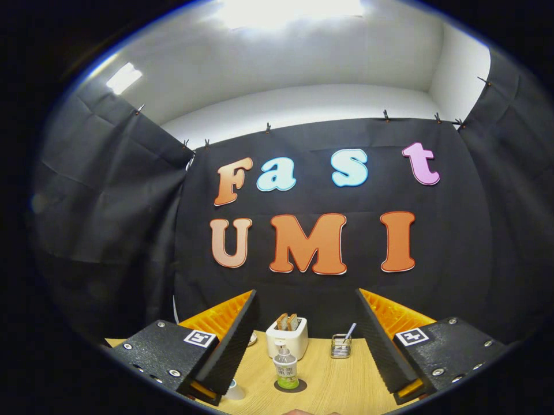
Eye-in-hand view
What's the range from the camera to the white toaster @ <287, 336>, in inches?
18.5 in
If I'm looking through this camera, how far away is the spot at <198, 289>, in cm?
99.6 cm
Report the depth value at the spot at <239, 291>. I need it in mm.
873 mm
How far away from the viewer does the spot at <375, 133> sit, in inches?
35.7 in
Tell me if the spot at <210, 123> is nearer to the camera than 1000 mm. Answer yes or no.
no
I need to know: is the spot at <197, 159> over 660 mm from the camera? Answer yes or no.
yes
